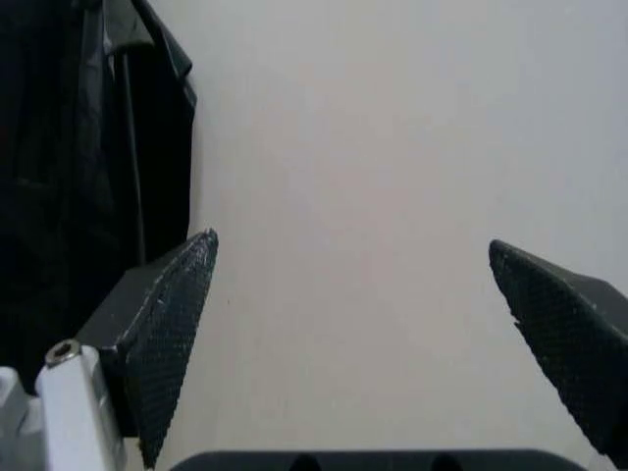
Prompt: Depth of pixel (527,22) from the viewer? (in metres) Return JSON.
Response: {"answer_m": 0.47}

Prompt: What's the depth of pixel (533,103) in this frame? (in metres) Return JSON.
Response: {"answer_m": 0.48}

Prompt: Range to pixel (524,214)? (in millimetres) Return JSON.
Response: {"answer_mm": 496}

